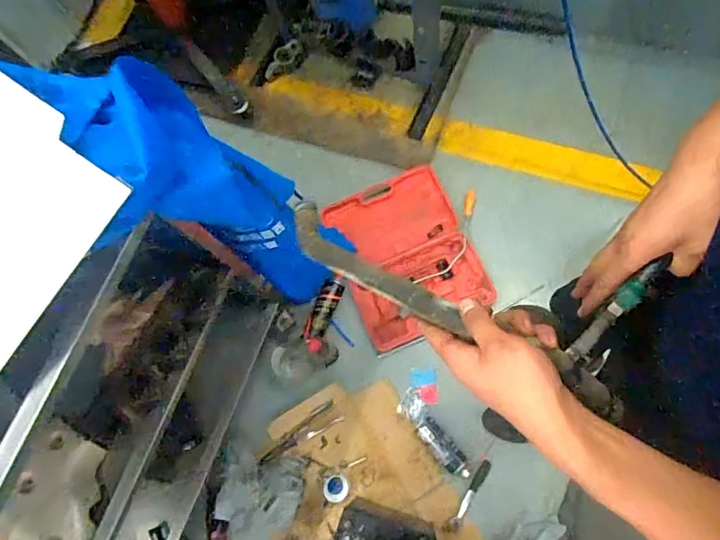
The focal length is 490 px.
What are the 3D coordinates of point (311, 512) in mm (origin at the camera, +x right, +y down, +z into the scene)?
(-130, 666, 1349)

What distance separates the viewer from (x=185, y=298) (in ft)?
3.559

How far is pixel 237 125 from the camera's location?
1.607 meters

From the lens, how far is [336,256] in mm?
1485

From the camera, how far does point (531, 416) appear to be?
1.246 feet

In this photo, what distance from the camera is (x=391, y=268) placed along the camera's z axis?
1476mm

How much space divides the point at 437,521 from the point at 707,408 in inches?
42.95

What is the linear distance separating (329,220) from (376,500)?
2.674 ft

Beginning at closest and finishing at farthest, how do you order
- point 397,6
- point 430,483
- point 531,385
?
point 531,385 → point 430,483 → point 397,6

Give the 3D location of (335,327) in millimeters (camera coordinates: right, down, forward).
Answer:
(-70, 171, 1464)

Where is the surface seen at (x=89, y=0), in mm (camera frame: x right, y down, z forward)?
(-889, -894, 1693)

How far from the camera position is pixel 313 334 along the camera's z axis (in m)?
1.443

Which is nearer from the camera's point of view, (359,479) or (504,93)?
(359,479)

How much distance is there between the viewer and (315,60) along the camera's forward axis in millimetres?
1694

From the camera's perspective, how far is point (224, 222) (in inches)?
34.18

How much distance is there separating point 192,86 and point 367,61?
593 millimetres

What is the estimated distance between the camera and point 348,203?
153.6cm

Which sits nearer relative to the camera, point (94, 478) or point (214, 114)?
point (94, 478)

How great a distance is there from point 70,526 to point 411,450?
80.7cm

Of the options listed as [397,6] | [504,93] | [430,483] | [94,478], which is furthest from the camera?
[504,93]

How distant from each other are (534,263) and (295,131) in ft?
2.905

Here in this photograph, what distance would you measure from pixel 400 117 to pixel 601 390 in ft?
4.555

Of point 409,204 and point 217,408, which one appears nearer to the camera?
point 217,408
